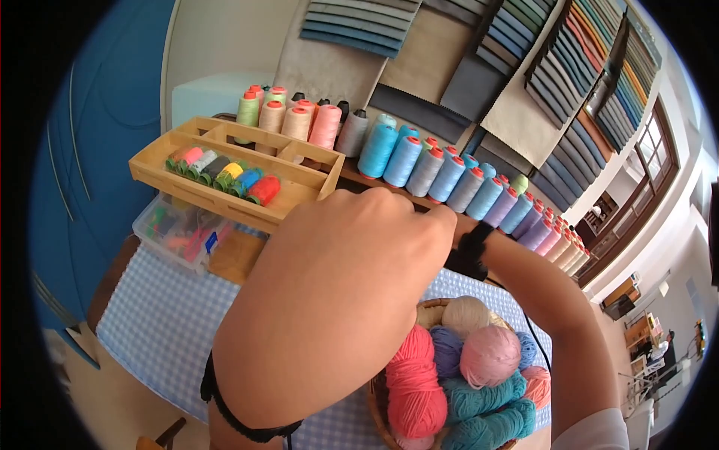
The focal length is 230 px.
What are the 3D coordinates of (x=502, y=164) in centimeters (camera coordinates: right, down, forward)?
(33.7, -18.8, 52.6)

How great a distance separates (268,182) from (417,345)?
251mm

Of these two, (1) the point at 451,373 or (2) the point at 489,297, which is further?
(2) the point at 489,297

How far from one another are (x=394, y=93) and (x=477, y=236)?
35.5 centimetres

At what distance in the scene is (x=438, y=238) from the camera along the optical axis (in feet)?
0.310

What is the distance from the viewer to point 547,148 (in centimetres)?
44.1

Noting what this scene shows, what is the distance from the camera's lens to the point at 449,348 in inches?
10.09

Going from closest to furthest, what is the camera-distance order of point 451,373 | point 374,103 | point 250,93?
point 451,373 → point 250,93 → point 374,103

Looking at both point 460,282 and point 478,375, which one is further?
point 460,282

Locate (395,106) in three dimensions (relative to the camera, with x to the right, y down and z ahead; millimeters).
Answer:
(45, -296, 470)

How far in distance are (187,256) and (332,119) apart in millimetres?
340

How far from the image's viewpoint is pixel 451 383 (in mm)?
222

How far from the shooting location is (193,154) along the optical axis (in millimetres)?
223

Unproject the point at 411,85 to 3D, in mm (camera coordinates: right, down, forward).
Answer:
(75, -319, 412)

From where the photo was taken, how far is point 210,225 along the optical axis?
0.287 m

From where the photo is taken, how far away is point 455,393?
0.672 feet

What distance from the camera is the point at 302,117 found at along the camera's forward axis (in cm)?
33.1

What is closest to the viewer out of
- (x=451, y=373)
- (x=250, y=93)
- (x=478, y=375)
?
(x=478, y=375)

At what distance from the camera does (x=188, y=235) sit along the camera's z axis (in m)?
0.281

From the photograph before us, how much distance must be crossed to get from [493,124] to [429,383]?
1.659 ft

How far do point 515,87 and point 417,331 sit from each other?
0.498 m

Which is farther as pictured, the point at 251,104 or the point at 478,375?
the point at 251,104

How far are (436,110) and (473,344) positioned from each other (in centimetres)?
46.9
